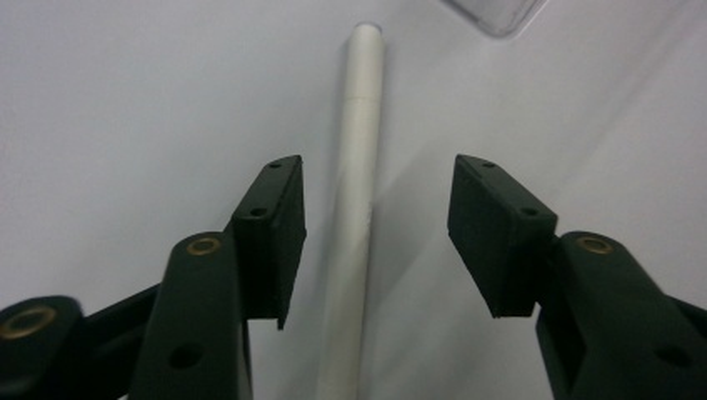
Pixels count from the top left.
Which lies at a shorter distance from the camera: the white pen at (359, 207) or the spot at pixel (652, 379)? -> spot at pixel (652, 379)
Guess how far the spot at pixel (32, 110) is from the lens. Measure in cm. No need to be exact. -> 15
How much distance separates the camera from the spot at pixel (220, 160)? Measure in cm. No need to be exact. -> 14
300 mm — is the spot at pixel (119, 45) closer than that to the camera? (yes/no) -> Yes.
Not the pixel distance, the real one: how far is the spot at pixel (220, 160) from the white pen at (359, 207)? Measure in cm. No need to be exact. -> 6
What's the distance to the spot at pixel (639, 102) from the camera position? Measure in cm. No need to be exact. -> 13
